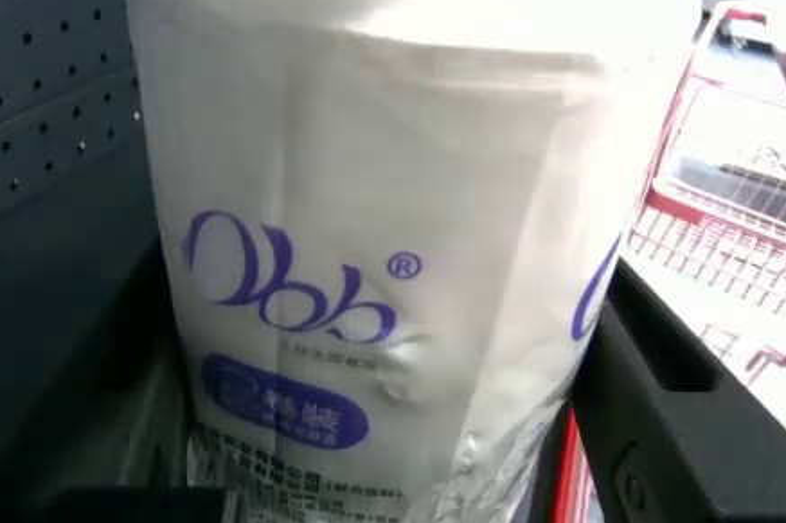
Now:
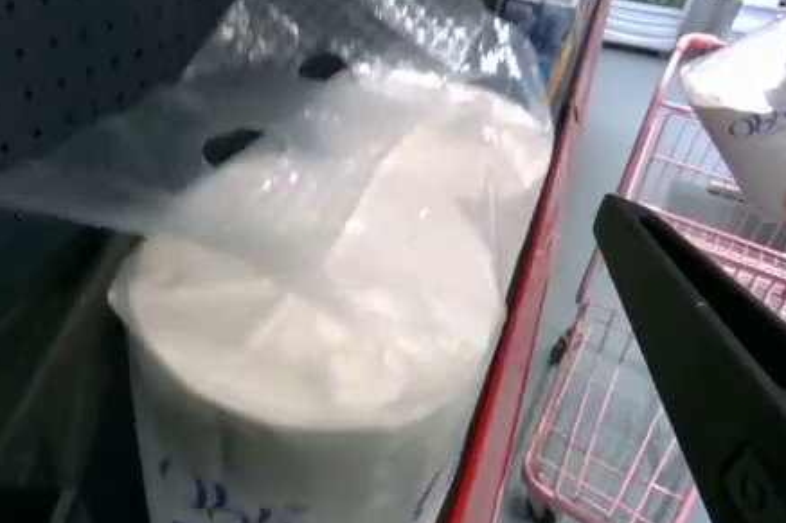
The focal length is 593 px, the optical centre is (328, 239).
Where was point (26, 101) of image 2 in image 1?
[58, 35]
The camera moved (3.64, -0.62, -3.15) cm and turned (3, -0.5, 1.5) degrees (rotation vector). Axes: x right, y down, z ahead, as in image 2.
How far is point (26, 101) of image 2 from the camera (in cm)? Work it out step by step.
Same point in image 1: (58, 35)
Lens distortion: small
Without the rotation = (58, 35) rotated by (-3, 0.5, -1.5) degrees = (64, 77)
Parallax in x = 64 - 26 = 38 px
Pixels from centre = 64 - 328 = -264 px
Depth = (focal length * move right - pixels from centre * move ahead) / parallax = (593 * 3.64 - (-264) * (-3.15)) / 38 = (2158.52 - 831.6) / 38 = 1326.92 / 38 = 34.9 cm
